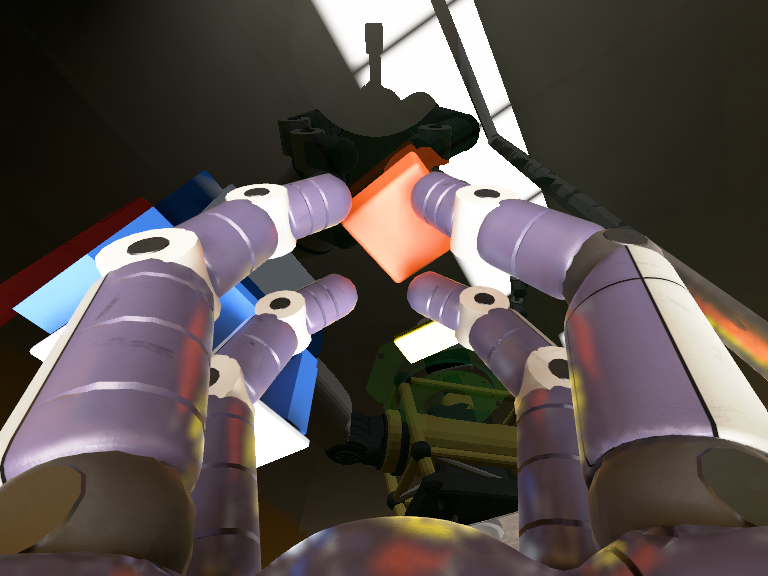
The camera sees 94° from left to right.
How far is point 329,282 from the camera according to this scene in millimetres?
203

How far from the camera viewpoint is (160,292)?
0.090 m

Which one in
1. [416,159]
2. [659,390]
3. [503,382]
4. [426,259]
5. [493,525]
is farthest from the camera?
[493,525]

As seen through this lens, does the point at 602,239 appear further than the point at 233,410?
No

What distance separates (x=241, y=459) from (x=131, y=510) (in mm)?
76

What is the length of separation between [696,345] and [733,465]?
2.6cm

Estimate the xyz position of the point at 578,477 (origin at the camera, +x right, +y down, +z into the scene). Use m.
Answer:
(0.058, 0.057, 0.107)

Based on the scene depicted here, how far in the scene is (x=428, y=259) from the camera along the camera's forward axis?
0.218 m

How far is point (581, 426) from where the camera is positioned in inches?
2.82

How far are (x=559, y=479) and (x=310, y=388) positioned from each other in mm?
200

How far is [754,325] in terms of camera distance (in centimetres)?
16.6

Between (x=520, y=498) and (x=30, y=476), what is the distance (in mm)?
121

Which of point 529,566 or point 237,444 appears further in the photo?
point 237,444

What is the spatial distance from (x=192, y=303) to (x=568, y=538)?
0.386ft

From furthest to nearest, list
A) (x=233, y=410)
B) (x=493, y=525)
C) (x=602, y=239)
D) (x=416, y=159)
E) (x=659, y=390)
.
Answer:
(x=493, y=525)
(x=416, y=159)
(x=233, y=410)
(x=602, y=239)
(x=659, y=390)

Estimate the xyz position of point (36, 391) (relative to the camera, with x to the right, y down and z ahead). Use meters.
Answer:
(-0.063, 0.019, 0.065)

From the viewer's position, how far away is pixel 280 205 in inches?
5.89

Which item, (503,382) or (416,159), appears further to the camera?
(416,159)

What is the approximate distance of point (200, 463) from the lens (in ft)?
0.232

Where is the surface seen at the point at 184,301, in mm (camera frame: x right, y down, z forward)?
(-52, 3, 93)

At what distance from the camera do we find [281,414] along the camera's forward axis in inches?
9.55

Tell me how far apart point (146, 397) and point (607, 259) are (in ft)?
0.377

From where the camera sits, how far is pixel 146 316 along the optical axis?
81 mm
